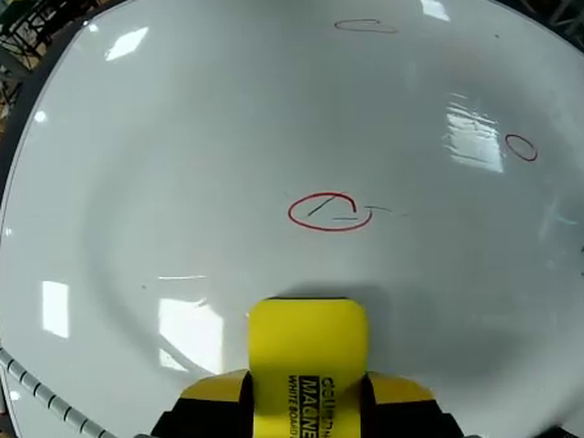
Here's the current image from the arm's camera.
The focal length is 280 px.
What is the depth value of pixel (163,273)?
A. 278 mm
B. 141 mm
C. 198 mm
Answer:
B
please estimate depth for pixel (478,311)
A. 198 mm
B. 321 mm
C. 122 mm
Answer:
C
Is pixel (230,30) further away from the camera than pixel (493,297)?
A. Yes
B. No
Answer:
A
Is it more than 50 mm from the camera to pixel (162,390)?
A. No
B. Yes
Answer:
B
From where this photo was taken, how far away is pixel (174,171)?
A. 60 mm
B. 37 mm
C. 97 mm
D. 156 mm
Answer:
D
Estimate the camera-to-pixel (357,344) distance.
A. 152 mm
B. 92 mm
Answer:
B
